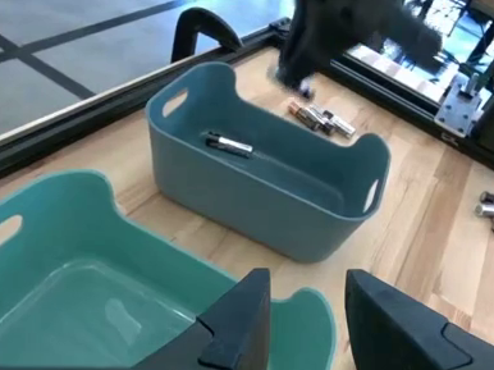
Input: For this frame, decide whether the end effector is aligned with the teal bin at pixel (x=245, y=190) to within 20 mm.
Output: no
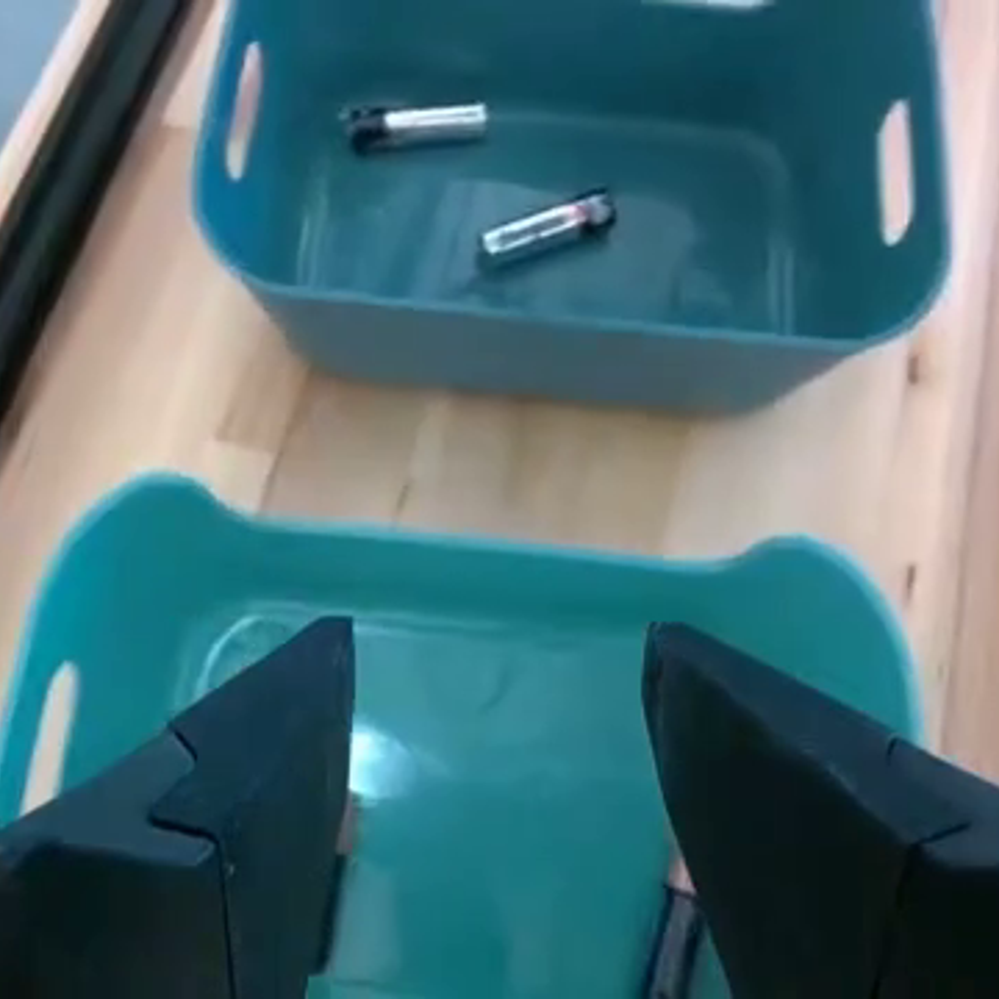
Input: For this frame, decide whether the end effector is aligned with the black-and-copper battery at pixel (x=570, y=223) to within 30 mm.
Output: no
